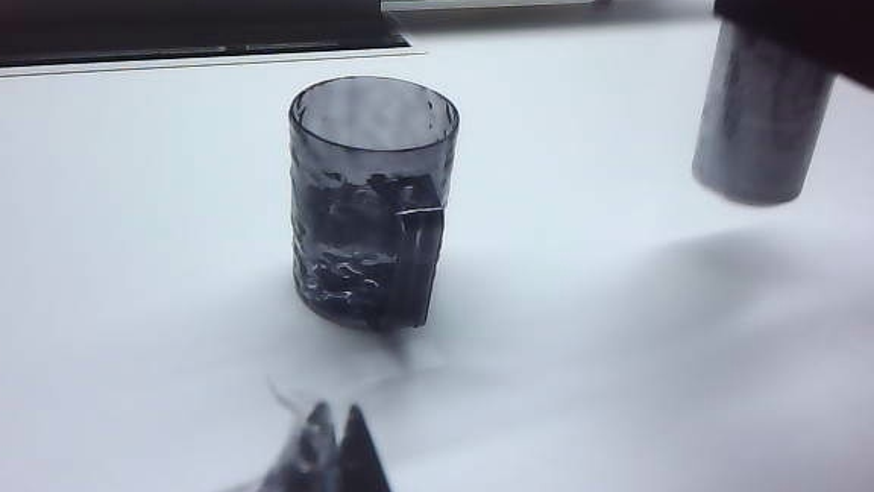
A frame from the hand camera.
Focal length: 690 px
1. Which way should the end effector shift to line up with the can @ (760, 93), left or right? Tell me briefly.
Right for the can @ (760, 93).
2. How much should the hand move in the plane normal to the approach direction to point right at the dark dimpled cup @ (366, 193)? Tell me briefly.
Move the gripper 7 millimeters left and 74 millimeters down.
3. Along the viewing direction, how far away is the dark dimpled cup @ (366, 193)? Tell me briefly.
About 288 millimeters from the camera.
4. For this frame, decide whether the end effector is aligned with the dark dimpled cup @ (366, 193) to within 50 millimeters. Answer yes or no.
No
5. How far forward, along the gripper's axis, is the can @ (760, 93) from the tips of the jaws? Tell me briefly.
251 millimeters forward.
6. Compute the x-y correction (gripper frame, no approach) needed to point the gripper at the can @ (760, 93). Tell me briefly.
It's 184 millimeters right and 59 millimeters down.
